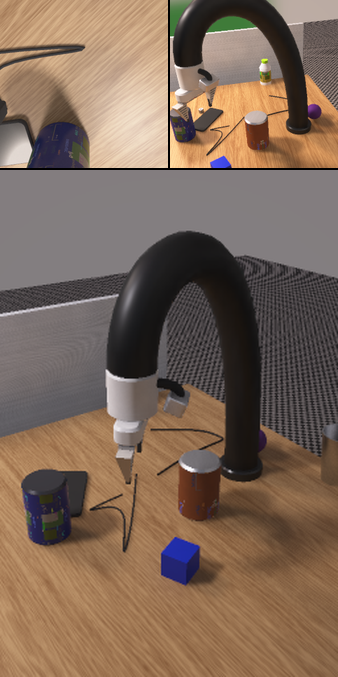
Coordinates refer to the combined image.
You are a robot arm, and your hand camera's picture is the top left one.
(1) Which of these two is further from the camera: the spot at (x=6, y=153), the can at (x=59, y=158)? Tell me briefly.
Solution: The spot at (x=6, y=153) is more distant.
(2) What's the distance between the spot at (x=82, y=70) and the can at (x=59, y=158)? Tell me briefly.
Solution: About 0.104 meters apart.
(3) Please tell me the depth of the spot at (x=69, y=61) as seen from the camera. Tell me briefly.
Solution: I'd estimate 0.290 meters.
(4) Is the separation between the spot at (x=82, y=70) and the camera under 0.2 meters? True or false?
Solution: false
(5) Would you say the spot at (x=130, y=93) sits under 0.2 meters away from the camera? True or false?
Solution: false
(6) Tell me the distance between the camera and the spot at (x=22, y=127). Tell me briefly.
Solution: I'd say 0.321 meters.
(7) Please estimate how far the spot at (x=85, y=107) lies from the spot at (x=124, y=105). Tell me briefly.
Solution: Around 0.051 meters.
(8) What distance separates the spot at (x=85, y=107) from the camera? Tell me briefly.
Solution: Estimated at 0.315 meters.
